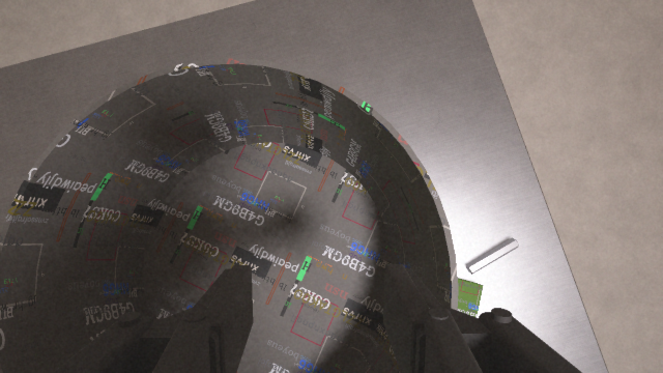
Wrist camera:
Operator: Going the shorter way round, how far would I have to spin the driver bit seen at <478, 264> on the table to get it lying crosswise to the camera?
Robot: ~29 degrees
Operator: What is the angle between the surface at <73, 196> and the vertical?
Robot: ~2 degrees
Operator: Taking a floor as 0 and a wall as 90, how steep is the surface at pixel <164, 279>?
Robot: ~0 degrees
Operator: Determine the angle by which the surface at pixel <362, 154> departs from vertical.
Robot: ~7 degrees
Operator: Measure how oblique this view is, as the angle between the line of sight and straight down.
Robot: ~8 degrees
